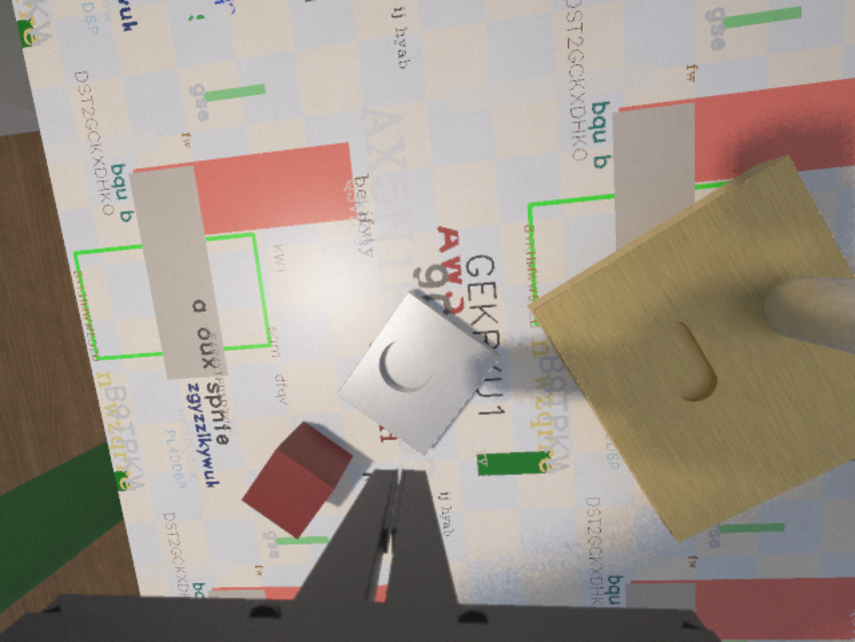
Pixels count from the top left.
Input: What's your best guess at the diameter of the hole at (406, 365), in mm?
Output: 32
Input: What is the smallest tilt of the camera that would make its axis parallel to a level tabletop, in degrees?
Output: 80
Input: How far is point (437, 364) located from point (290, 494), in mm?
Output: 107
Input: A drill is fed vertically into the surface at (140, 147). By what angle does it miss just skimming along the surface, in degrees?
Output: 90
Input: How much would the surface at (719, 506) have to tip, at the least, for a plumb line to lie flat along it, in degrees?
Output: 90
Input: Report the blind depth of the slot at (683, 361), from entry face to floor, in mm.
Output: 5
